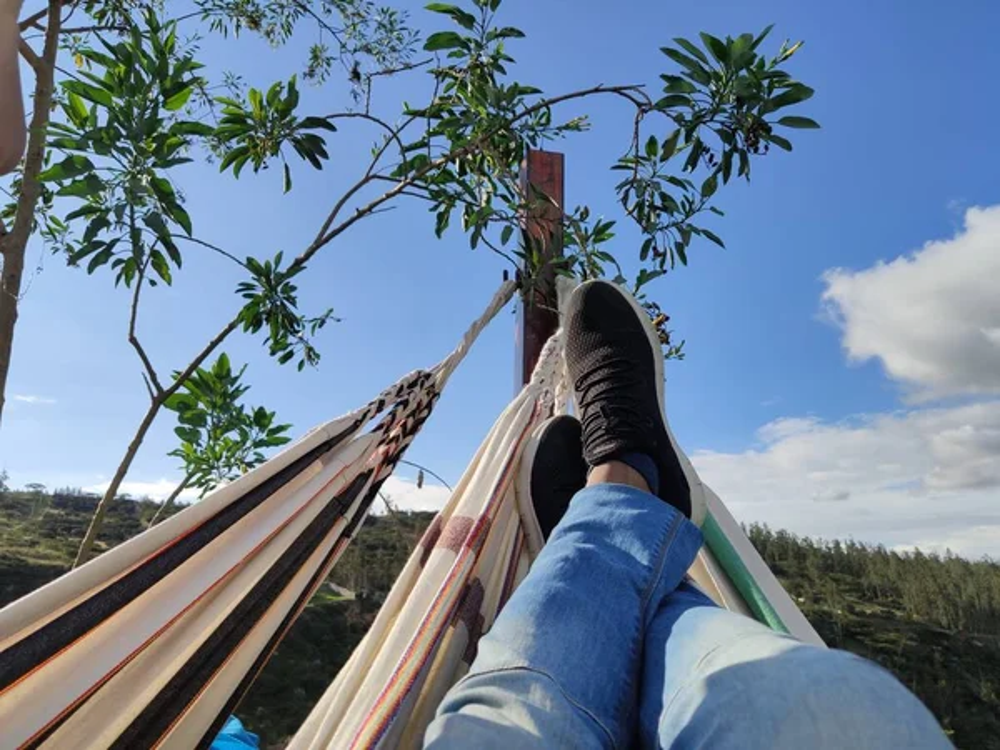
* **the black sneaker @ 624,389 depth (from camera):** 0.989 metres
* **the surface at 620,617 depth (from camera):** 0.677 metres
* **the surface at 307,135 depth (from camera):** 1.136 metres
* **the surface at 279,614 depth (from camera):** 0.804 metres
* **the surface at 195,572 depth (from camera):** 0.739 metres
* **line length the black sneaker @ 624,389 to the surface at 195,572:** 0.463 metres
